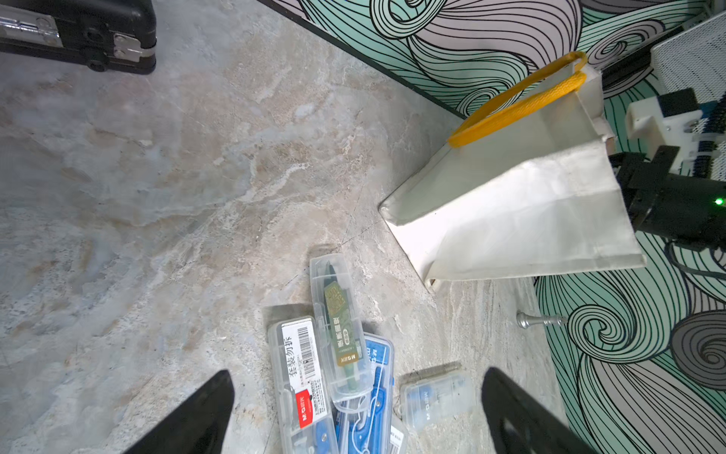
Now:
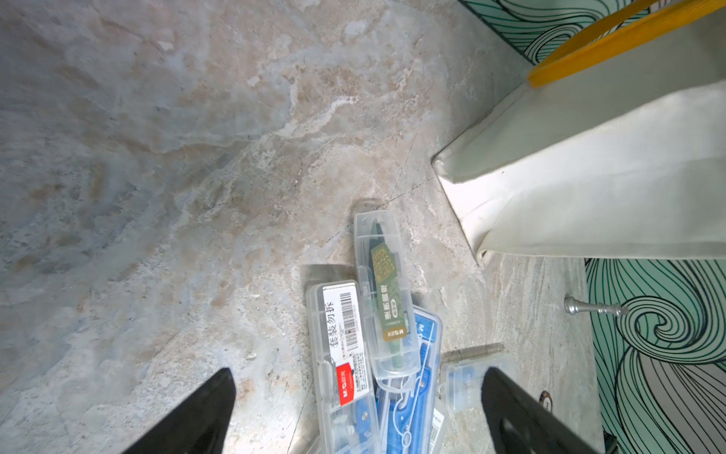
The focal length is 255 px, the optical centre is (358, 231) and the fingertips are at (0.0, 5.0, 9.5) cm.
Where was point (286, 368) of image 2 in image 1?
[252, 402]
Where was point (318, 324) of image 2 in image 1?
[278, 357]
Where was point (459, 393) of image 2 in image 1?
[419, 411]
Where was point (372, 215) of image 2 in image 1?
[325, 258]
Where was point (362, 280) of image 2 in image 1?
[318, 315]
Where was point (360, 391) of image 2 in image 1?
[319, 414]
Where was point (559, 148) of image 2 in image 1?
[474, 193]
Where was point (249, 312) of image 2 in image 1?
[217, 353]
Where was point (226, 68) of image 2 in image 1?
[196, 154]
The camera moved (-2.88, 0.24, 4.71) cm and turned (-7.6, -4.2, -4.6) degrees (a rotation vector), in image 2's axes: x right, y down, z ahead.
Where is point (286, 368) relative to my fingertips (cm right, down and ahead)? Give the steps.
Same point in image 1: (252, 402)
Lens distortion: small, but non-square pixels can throw off triangulation
Estimated depth ≈ 18.9 cm
Right of the camera ≈ -5.3 cm
Down from the camera ≈ 9.5 cm
From the fingertips = (right, down, depth) − fingertips = (-5.3, 9.5, 18.9) − (0.0, 5.0, 9.5) = (-5.3, 4.5, 9.4) cm
Between the fingers? no
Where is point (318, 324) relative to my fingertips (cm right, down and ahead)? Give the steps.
Same point in image 1: (278, 357)
Lens distortion: small
Corrected for the turn = (278, 357) rotated by (7.6, 4.2, 4.6) degrees = (294, 310)
Shift in x = 294 − 318 = -24 px
Pixels from centre = 294 − 358 = -64 px
Depth = (focal length × move right − pixels from centre × move ahead) / shift = (255 × (-2.88) − (-64) × 4.71) / (-24) = (-734.4 − (-301.44)) / (-24) = -432.96 / (-24) = 18.0 cm
Right of the camera ≈ -2.8 cm
Down from the camera ≈ 6.2 cm
From the fingertips = (right, down, depth) − fingertips = (-2.8, 6.2, 18.0) − (0.0, 5.0, 9.5) = (-2.8, 1.2, 8.5) cm
Between the fingers? no
